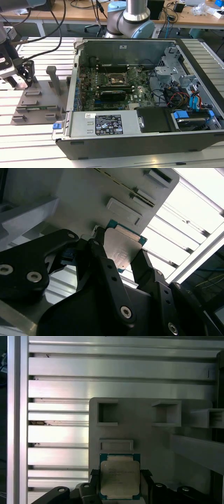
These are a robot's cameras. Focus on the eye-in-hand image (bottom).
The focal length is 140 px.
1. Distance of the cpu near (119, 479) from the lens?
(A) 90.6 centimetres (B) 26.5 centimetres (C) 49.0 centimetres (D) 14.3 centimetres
(D)
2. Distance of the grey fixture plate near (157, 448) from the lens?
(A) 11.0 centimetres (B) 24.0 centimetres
(B)
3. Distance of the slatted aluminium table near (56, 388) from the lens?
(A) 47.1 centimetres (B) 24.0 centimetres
(B)
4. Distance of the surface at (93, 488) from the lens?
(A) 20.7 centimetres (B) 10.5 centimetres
(B)
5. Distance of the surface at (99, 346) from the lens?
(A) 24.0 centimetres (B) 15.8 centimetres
(A)
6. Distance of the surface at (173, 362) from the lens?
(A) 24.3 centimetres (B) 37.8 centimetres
(A)
